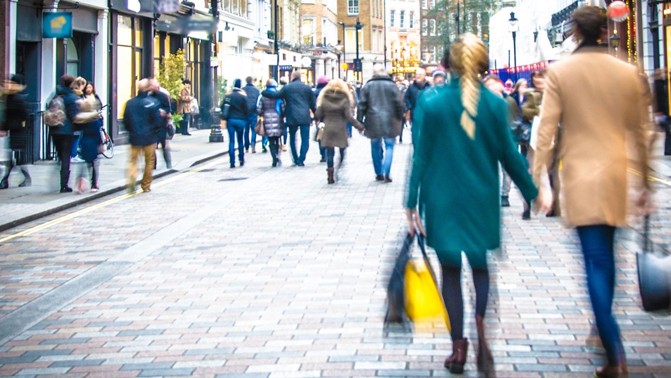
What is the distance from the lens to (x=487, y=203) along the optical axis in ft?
16.0

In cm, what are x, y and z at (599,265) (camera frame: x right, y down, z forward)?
(132, 38, 485)

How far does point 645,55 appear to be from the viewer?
3285cm

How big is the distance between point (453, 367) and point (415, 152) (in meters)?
1.14

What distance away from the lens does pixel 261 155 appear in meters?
23.8

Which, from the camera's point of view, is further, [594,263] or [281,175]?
[281,175]

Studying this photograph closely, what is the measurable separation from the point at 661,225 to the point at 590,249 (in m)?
6.26

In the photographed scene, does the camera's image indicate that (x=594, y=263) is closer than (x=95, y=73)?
Yes

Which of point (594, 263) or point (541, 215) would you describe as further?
point (541, 215)

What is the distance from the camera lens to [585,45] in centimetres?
497

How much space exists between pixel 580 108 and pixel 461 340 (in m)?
1.34

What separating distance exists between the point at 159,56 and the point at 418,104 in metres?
29.1

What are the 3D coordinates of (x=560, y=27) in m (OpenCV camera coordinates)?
(11.60, -8.33, 50.19)

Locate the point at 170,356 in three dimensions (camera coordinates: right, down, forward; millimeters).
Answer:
(-955, 968, 5603)

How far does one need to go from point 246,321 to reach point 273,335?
0.47 metres

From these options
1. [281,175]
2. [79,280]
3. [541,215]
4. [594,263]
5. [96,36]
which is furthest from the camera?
[96,36]

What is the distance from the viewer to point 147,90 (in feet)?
51.2

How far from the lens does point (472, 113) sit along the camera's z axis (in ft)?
15.9

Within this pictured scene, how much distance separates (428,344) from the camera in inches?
226

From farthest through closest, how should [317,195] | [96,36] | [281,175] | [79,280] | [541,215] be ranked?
1. [96,36]
2. [281,175]
3. [317,195]
4. [541,215]
5. [79,280]

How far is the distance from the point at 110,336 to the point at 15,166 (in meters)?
14.6

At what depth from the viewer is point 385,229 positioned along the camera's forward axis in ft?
35.3

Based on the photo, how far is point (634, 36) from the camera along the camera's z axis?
34.5 m
